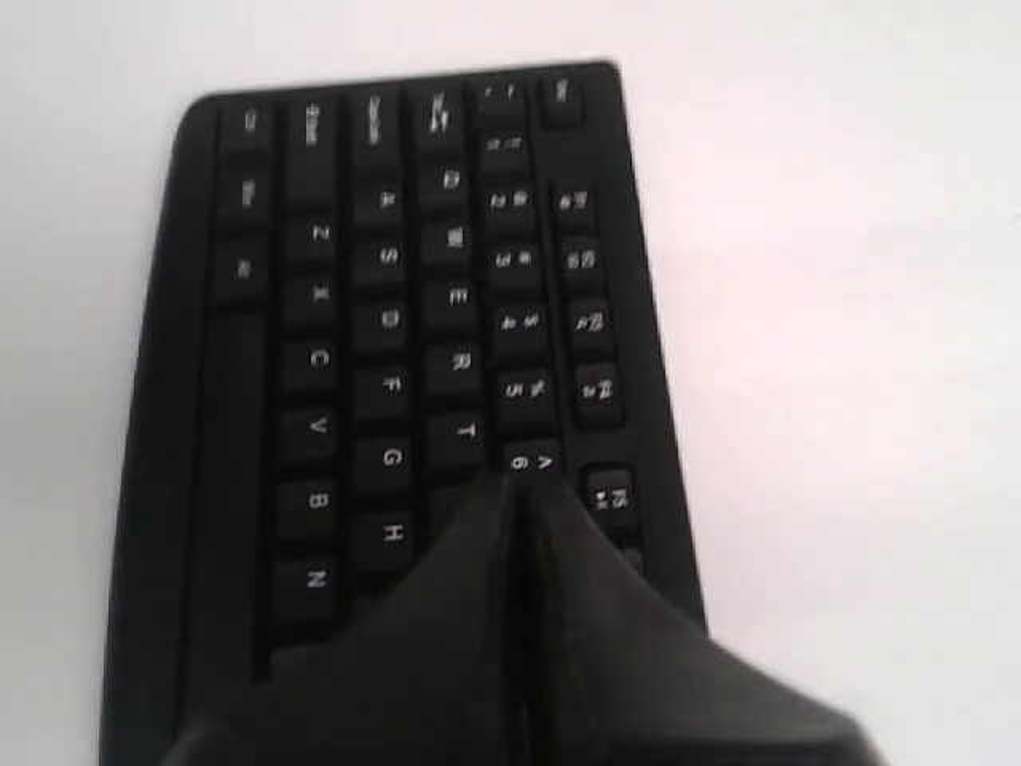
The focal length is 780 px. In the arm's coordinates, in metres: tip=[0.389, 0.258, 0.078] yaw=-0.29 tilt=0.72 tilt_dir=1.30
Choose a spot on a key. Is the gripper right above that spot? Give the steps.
Key: pixel (597, 391)
Where the gripper would land: (511, 602)
Gap right in the picture ≈ 0.021 m
Gap up in the picture ≈ 0.051 m
Picture right, in the arm's axes = (cos(yaw), sin(yaw)) = (cos(-0.29), sin(-0.29)) = (0.958, -0.286)
Picture up, in the arm's axes = (-sin(yaw), cos(yaw)) = (0.286, 0.958)
Move = gap right * picture right + gap up * picture up = 0.021 * (0.958, -0.286) + 0.051 * (0.286, 0.958) = (0.035, 0.043) m
New position = tip + move = (0.389, 0.258) + (0.035, 0.043) = (0.424, 0.301) m
Length of the move = sqrt(0.035^2 + 0.043^2) = 0.055 m
Lined up (within 0.02 m)? 0.055 >= 0.02, so no
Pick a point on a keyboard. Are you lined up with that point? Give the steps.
Keyboard: pixel (399, 304)
Where the gripper would land: (511, 602)
Gap right in the picture ≈ -0.032 m
Gap up in the picture ≈ 0.076 m
Picture right, in the arm's axes = (cos(yaw), sin(yaw)) = (cos(-0.29), sin(-0.29)) = (0.958, -0.286)
Picture up, in the arm's axes = (-sin(yaw), cos(yaw)) = (0.286, 0.958)
Move = gap right * picture right + gap up * picture up = -0.032 * (0.958, -0.286) + 0.076 * (0.286, 0.958) = (-0.009, 0.082) m
New position = tip + move = (0.389, 0.258) + (-0.009, 0.082) = (0.380, 0.340) m
Length of the move = sqrt((-0.009)^2 + 0.082^2) = 0.082 m
Lined up (within 0.02 m)? 0.082 >= 0.02, so no
